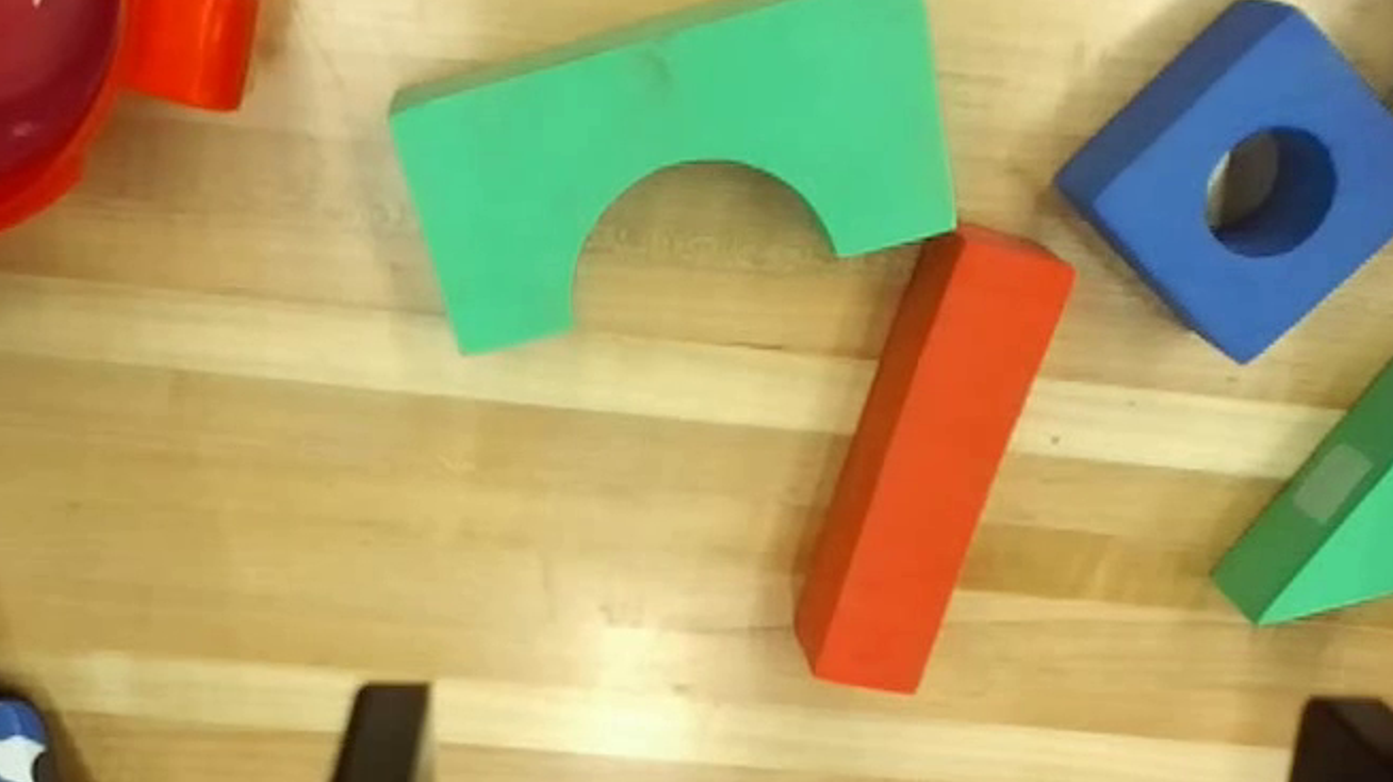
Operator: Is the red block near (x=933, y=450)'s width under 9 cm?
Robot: yes
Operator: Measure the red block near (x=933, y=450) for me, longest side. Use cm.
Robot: 15.1 cm
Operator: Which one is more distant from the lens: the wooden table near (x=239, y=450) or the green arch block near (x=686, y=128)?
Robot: the wooden table
